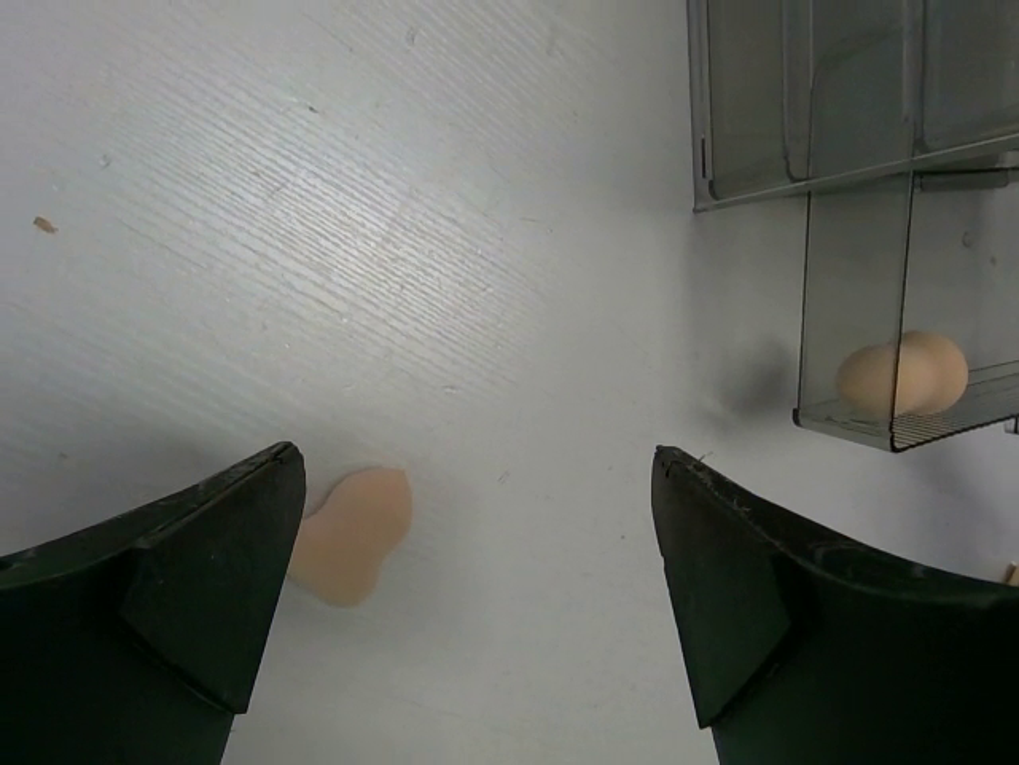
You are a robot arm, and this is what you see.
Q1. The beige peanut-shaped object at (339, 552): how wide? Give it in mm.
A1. 32

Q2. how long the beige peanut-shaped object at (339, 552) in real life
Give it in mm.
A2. 54

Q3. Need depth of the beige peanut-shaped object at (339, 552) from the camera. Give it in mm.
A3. 237

